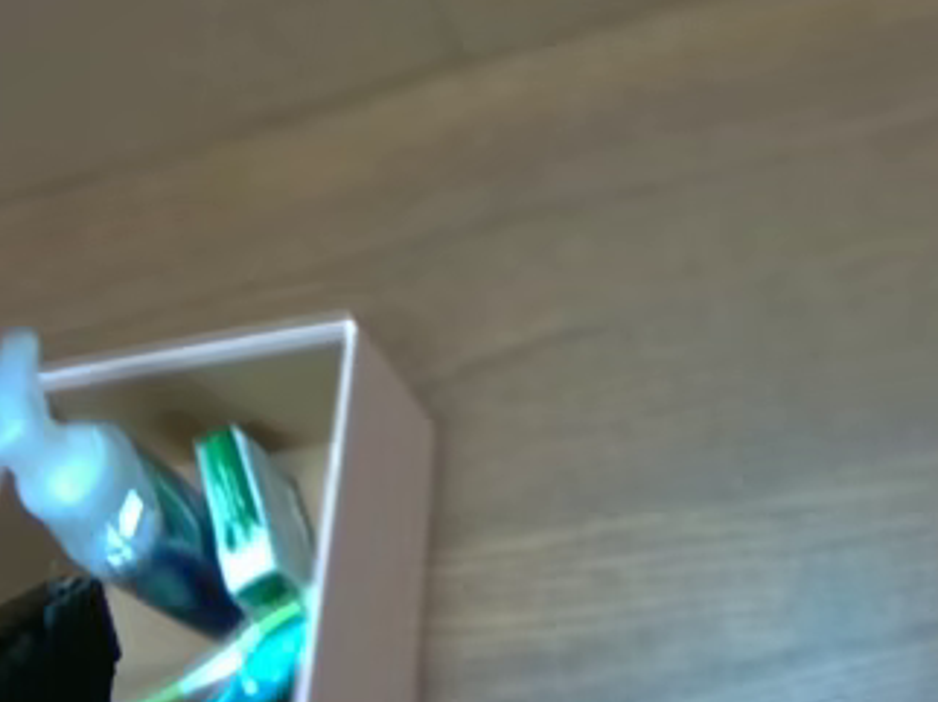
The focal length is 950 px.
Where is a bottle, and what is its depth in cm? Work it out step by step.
Pixel: (120, 508)
Opposite edges: (60, 542), (143, 457)
Size in the image = sqrt((143 - 60)**2 + (542 - 457)**2) = 119 px
True size ~ 4.8 cm
Depth = focal length * true size / size in the image = 950 * 4.8 / 119 = 38.3 cm
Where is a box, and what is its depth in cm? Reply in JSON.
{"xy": [295, 380], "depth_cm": 47.1}
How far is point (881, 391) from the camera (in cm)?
45.3
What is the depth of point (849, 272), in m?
0.498
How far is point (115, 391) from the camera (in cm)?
47.7
